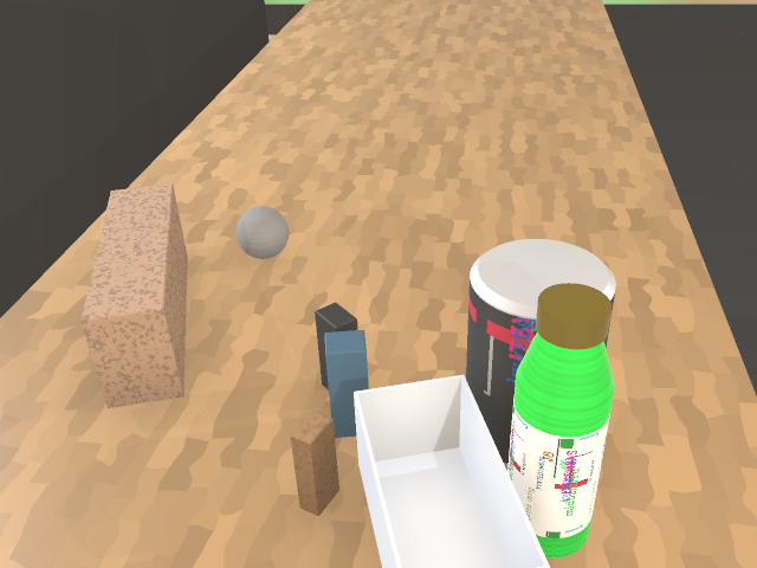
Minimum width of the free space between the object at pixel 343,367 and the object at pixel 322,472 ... 3.4 centimeters
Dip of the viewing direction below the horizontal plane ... 33 degrees
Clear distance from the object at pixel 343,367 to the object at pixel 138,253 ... 9.8 centimeters
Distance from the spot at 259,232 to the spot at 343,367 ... 21.1 centimeters
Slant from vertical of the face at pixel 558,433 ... 1 degree
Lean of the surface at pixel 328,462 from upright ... 0 degrees
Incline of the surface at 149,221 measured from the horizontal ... 0 degrees
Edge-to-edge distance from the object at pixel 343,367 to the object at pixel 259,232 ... 18.5 centimeters
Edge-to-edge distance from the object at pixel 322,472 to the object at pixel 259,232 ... 23.5 centimeters
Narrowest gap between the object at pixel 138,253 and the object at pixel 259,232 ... 4.2 centimeters
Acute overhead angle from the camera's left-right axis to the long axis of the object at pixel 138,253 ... 79 degrees
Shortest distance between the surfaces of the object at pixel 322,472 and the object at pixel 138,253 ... 11.9 centimeters
